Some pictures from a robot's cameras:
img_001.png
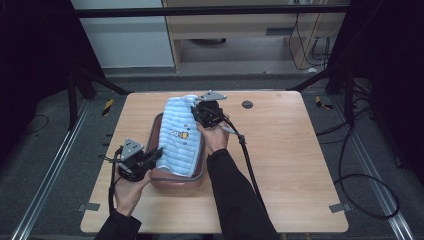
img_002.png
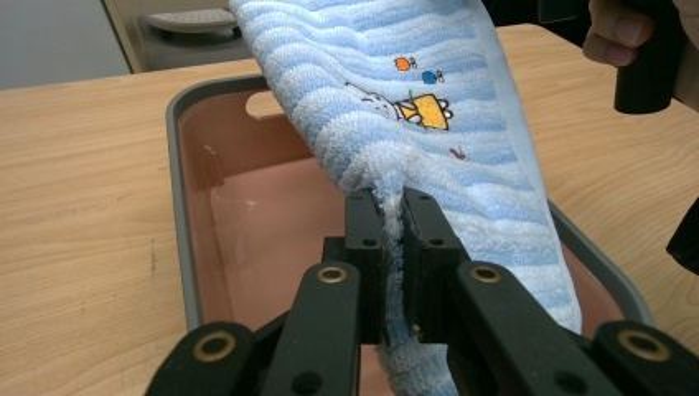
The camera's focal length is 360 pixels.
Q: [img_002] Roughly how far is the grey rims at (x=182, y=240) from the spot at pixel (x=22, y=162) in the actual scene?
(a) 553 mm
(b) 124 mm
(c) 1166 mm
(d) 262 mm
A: (d)
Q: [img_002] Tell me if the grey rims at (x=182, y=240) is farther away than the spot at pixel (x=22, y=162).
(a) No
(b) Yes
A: (a)
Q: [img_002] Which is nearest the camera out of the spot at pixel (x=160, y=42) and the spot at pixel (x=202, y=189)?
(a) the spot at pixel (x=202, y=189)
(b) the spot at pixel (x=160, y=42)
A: (a)
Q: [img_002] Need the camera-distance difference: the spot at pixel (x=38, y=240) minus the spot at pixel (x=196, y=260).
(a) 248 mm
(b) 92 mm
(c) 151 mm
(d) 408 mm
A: (b)
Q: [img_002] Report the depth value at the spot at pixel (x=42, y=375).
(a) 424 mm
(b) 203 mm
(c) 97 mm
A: (b)
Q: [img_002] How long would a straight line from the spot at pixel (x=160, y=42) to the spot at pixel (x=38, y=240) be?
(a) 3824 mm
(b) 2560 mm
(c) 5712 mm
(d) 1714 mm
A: (d)
